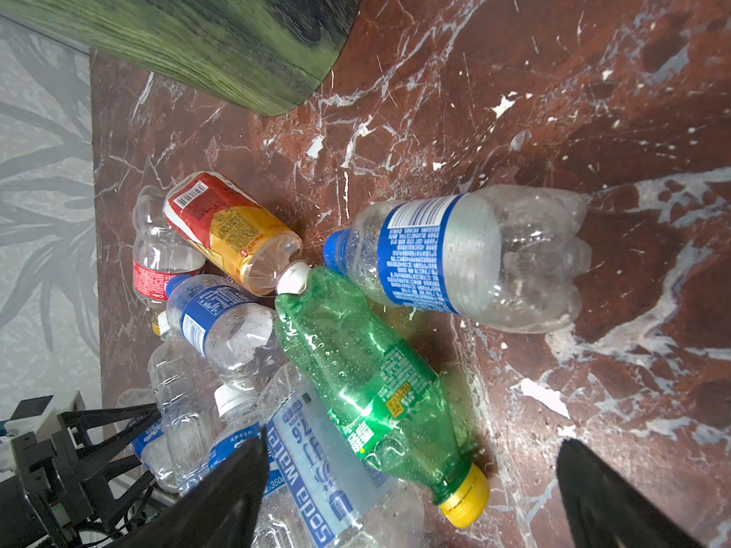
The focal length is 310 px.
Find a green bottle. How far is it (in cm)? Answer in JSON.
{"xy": [370, 380], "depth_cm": 16.7}
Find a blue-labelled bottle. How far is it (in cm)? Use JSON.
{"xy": [459, 256], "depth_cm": 12.7}
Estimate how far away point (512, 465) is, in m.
0.180
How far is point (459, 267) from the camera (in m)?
0.128
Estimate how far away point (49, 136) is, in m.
0.557
